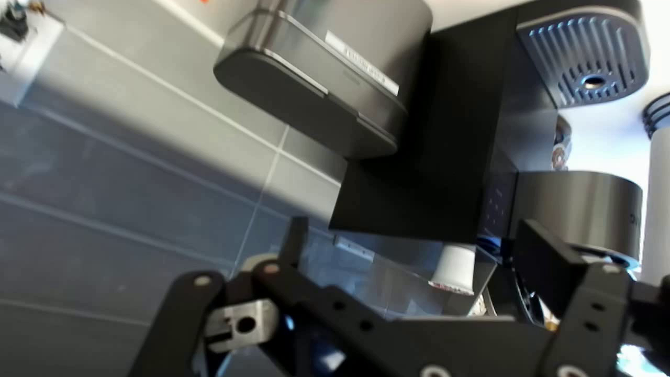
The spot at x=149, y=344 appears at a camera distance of 8.5 cm.
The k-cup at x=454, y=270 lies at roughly 42.4 cm from the camera.
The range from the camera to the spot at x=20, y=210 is 44.2 cm.
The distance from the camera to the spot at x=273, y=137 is 63.0 cm.
